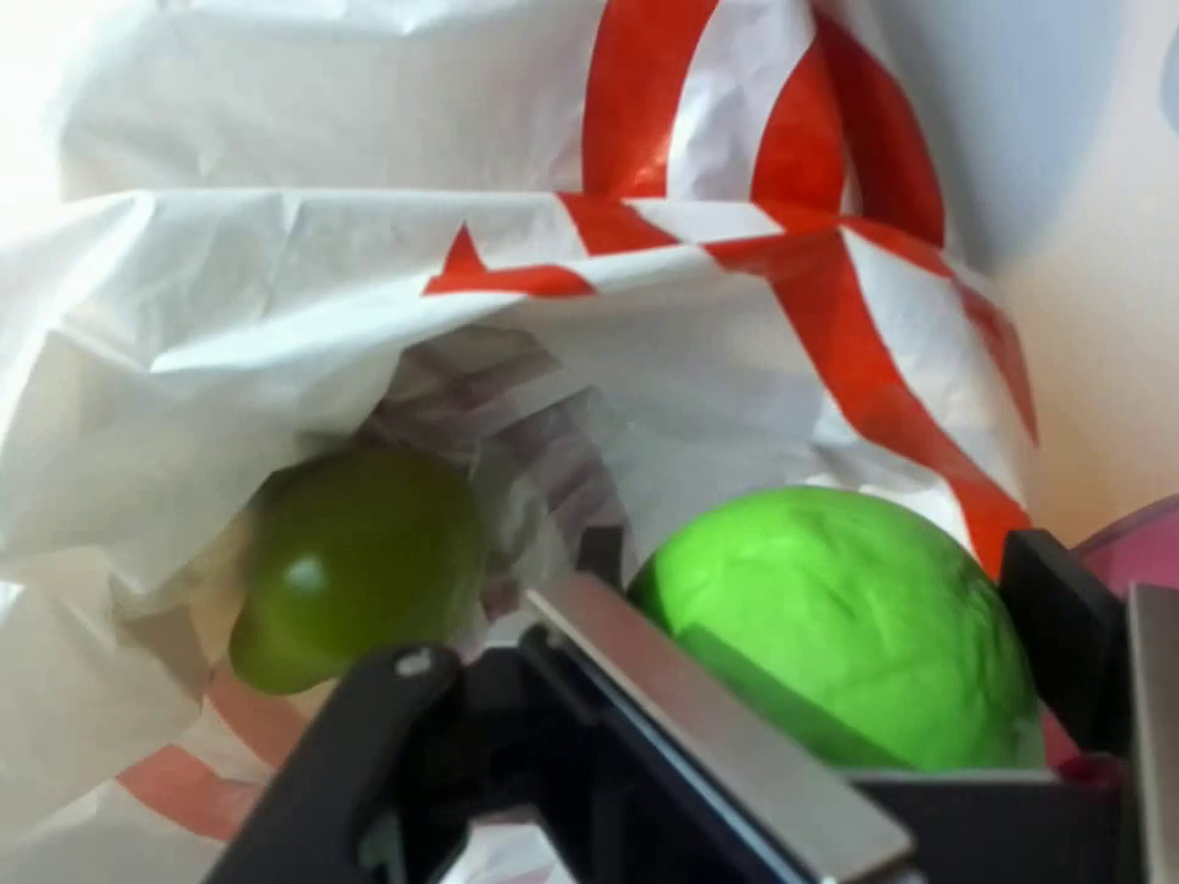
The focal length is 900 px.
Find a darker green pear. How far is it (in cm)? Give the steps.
Pixel: (365, 571)
Edges: (242, 597), (481, 516)
Apparent size = sqrt((481 - 242)**2 + (597 - 516)**2) = 252 px
Real size ~ 7.0 cm
Distance = focal length * real size / apparent size = 900 * 7.0 / 252 = 25.0 cm
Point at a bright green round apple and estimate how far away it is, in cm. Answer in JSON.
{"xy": [843, 625], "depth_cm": 12.3}
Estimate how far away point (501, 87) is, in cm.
19.7
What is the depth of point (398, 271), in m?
0.17
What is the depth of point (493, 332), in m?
0.23
